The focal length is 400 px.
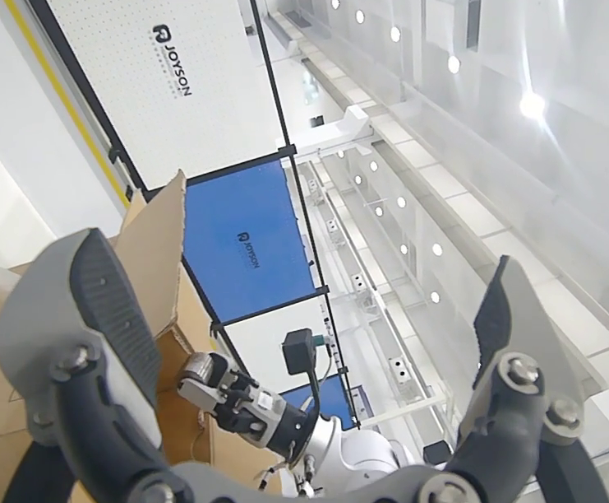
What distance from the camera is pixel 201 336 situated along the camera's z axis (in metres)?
0.67

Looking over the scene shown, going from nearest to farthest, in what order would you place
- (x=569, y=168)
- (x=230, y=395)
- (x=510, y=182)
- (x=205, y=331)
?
(x=230, y=395) → (x=205, y=331) → (x=569, y=168) → (x=510, y=182)

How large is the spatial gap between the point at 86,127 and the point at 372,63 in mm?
6747

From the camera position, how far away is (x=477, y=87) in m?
5.71

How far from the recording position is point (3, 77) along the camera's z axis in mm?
1581

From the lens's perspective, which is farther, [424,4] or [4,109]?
[424,4]

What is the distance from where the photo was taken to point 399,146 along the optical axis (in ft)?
23.07

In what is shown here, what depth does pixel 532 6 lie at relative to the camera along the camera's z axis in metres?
4.43

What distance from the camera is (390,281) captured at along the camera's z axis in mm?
7474

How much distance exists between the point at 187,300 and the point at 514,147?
6032 millimetres

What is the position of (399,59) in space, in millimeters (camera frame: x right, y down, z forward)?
(1717, -3454, 6933)

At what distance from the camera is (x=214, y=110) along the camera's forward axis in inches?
95.42

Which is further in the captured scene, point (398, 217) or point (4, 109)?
point (398, 217)

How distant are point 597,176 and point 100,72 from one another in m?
5.20

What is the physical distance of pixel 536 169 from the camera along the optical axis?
5.30 m

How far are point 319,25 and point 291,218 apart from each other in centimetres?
738.9

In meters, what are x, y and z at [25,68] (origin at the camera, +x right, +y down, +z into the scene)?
(-1.312, -0.857, 1.765)

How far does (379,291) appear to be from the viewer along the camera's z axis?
743.9 cm

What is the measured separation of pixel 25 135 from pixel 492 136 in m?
5.91

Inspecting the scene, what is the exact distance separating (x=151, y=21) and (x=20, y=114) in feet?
2.84

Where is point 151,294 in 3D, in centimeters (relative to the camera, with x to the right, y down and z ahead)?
(-12.1, 3.4, 31.2)

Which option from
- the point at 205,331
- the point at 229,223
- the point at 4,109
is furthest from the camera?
the point at 229,223

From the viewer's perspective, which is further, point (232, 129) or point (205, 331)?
point (232, 129)
